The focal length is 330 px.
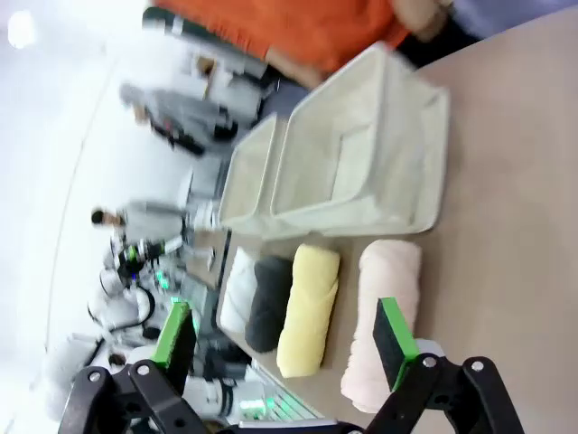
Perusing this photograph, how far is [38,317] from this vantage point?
11.246 ft

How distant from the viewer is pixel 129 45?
166.72 inches

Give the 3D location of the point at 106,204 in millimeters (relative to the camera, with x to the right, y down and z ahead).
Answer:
(-2636, -270, 4187)

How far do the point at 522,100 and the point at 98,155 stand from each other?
502.7cm

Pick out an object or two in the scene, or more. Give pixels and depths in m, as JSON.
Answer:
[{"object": "yellow towel", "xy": [307, 307], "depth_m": 0.519}, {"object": "pink towel", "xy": [390, 269], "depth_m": 0.369}]

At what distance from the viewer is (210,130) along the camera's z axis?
258.8 centimetres

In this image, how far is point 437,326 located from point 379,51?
354 mm

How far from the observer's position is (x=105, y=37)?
4068mm

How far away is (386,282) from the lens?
367mm

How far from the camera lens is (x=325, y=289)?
20.58 inches

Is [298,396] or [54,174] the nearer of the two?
[298,396]

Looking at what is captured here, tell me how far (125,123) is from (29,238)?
2232 millimetres

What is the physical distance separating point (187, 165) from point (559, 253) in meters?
5.103

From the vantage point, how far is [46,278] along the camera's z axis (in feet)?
11.756

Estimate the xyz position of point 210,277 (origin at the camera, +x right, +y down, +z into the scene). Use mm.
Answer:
(-523, 355, 2110)

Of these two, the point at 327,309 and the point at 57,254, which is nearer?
the point at 327,309

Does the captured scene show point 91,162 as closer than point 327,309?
No

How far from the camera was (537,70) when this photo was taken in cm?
28.2
